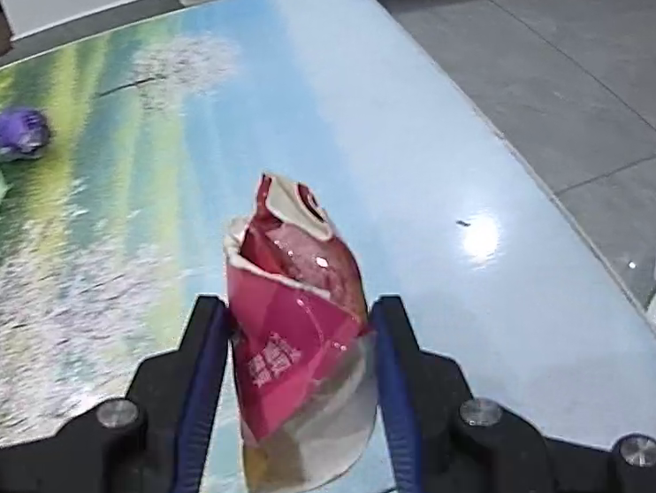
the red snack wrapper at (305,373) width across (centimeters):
2.7
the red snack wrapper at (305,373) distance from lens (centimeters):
10.0
